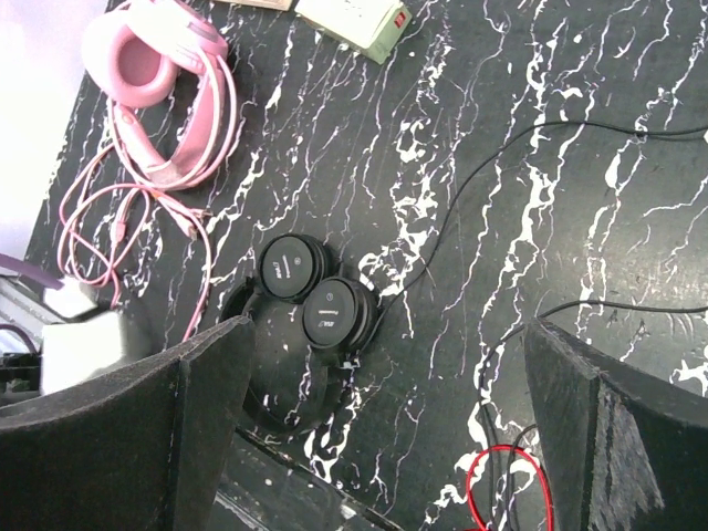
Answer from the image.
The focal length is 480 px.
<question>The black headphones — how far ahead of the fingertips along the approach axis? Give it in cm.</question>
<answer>20 cm</answer>
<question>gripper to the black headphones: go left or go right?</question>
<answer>left</answer>
